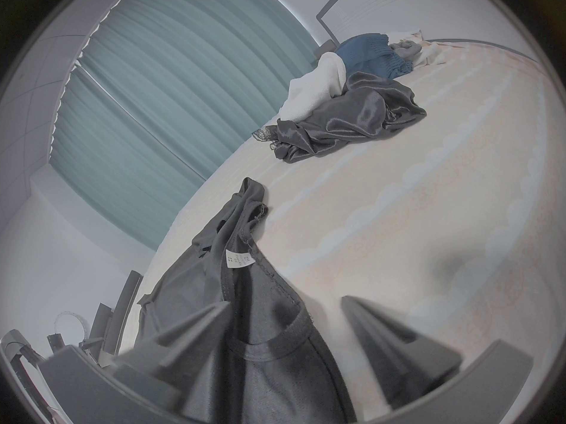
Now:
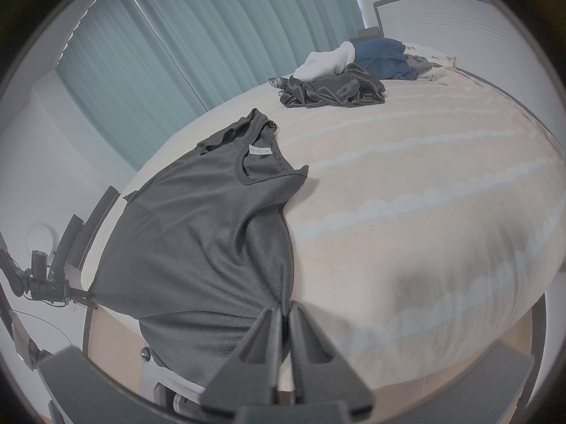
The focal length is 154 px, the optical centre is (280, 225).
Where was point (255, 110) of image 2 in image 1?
[247, 180]
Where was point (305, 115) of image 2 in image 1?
[324, 172]
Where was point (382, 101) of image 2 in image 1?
[422, 113]
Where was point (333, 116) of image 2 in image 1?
[377, 164]
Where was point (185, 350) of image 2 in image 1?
out of view
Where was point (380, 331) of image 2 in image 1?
moved
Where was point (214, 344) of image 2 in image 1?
out of view
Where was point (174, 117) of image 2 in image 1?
[176, 194]
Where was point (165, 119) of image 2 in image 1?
[167, 197]
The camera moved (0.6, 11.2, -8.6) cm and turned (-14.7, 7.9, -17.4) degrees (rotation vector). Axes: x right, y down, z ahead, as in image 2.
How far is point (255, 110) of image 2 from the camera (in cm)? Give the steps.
In image 1: (247, 180)
Lens distortion: too large to triangulate
Depth ≈ 32.2 cm
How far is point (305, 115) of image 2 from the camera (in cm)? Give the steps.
In image 1: (324, 172)
Lens distortion: too large to triangulate
Depth ≈ 24.3 cm
